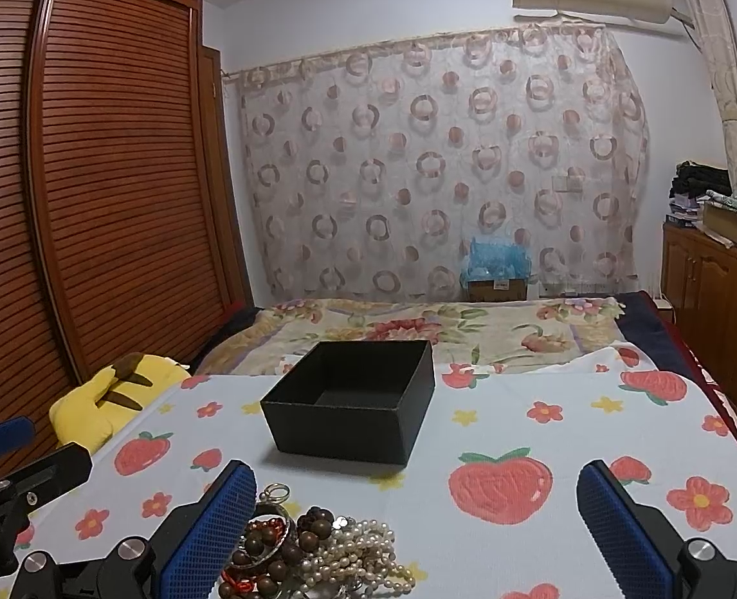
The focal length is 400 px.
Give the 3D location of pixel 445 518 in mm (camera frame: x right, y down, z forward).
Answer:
(52, 152, 241)

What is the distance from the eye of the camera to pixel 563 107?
175.2 centimetres

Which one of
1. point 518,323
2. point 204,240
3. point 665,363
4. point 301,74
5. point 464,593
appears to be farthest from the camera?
point 301,74

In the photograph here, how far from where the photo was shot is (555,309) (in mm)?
1292

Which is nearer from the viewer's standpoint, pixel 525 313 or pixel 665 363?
pixel 665 363

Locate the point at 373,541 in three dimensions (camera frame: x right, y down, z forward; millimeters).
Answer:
(0, 148, 212)

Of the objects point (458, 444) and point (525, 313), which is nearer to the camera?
point (458, 444)

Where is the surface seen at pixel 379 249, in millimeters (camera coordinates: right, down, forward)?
(58, -290, 2280)

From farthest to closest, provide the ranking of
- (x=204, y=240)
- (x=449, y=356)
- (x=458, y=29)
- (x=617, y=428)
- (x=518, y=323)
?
(x=458, y=29), (x=204, y=240), (x=518, y=323), (x=449, y=356), (x=617, y=428)

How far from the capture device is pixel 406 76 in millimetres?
1943

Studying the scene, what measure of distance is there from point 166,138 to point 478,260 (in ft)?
5.40

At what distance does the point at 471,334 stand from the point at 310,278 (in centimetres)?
141.9

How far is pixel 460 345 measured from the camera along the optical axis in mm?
1180

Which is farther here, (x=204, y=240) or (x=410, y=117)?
(x=410, y=117)

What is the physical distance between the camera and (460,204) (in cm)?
209.3

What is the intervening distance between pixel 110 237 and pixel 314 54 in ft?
5.61

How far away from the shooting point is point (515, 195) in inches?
78.73

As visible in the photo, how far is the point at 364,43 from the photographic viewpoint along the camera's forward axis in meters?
1.95

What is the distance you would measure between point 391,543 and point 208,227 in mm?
1389

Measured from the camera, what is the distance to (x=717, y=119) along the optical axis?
140.5cm

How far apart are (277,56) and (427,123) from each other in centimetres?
105.2

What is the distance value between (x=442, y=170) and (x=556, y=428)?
195.0cm

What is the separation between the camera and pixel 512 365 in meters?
1.01
